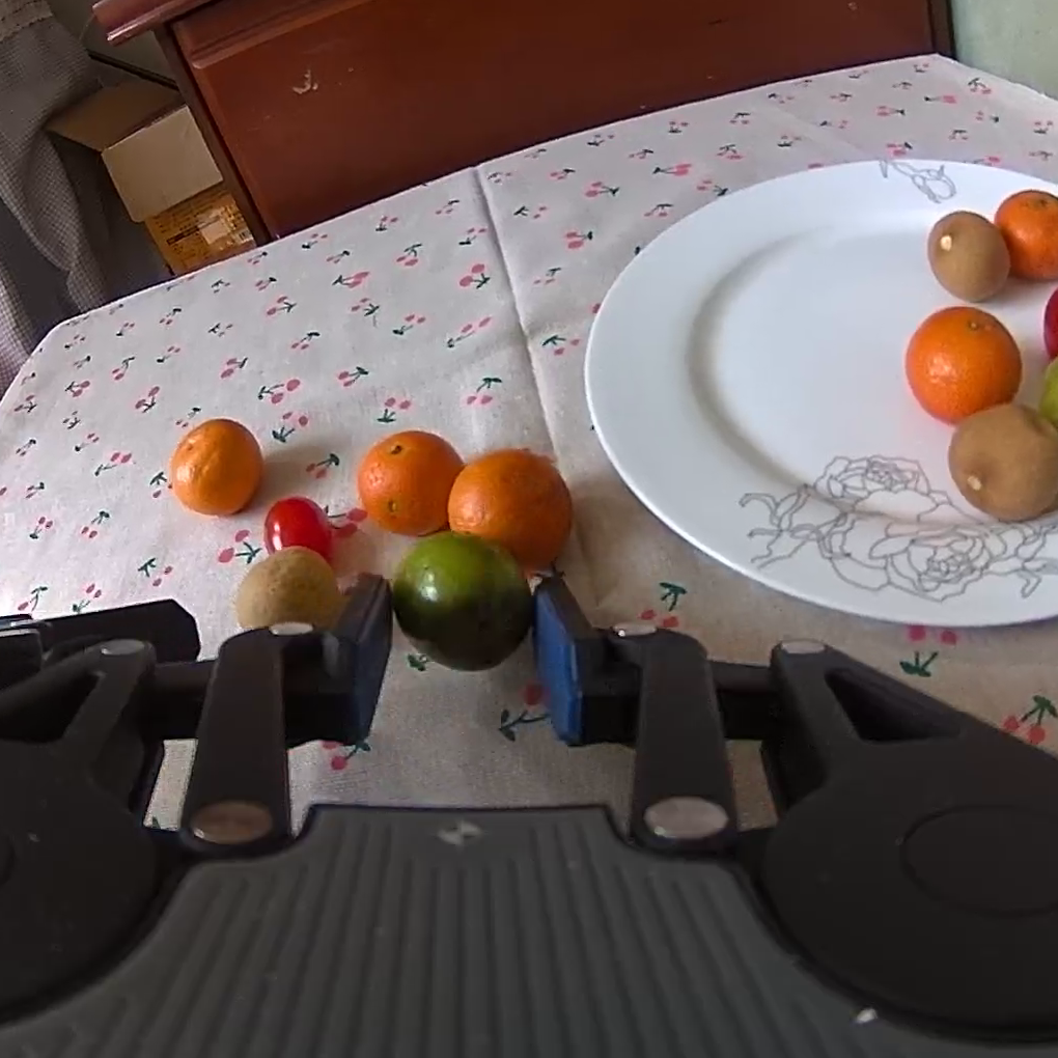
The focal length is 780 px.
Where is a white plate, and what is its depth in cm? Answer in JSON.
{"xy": [728, 360], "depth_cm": 22.0}
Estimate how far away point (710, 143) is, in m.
0.339
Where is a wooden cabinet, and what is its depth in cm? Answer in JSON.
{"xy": [552, 18], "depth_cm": 37.0}
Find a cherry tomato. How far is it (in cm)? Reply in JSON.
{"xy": [299, 526], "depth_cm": 21.3}
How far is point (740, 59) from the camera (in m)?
0.378
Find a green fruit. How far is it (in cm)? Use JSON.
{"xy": [462, 599], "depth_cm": 13.6}
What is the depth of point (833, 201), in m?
0.254
